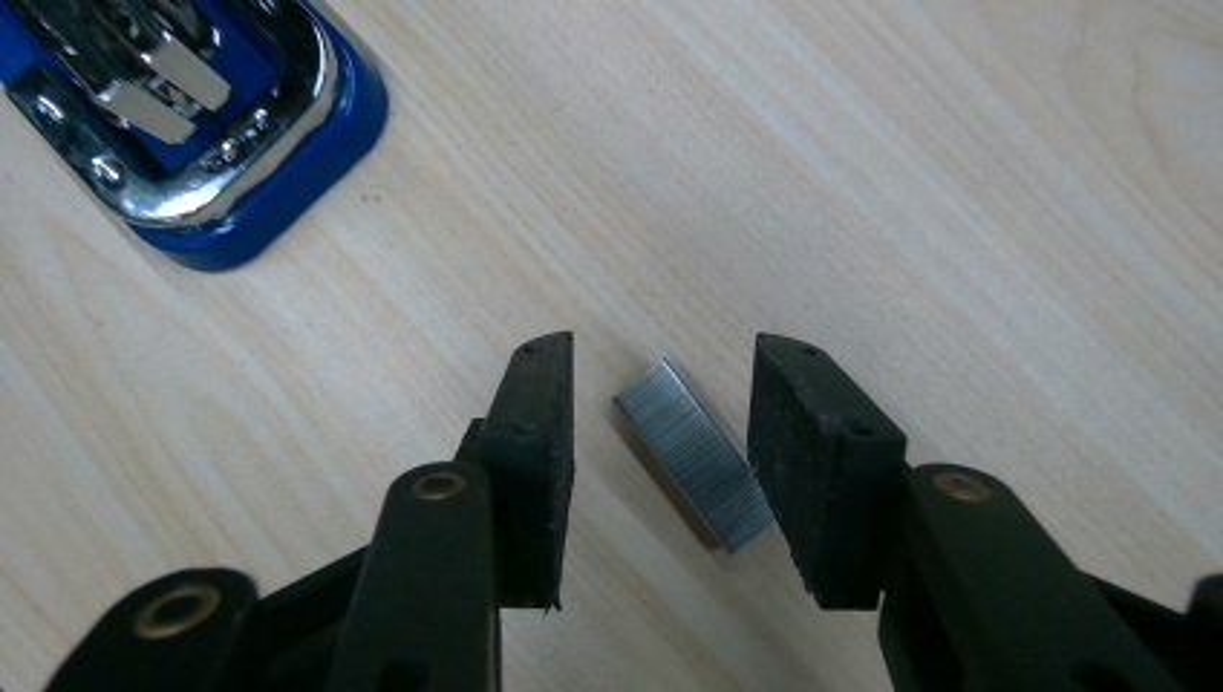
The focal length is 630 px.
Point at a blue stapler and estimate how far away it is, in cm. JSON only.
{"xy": [206, 102], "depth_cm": 10.3}
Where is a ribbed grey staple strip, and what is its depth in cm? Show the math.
Position in the image: (690, 445)
Opposite edges: (641, 382), (756, 534)
Span in the image = √((756 - 641)² + (534 - 382)²) = 191 px
True span ≈ 3.4 cm
Depth = focal length · true span / span in the image = 630 · 3.4 / 191 = 11.2 cm
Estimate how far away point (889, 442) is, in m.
0.068
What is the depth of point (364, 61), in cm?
12.8
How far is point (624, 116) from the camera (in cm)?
13.0
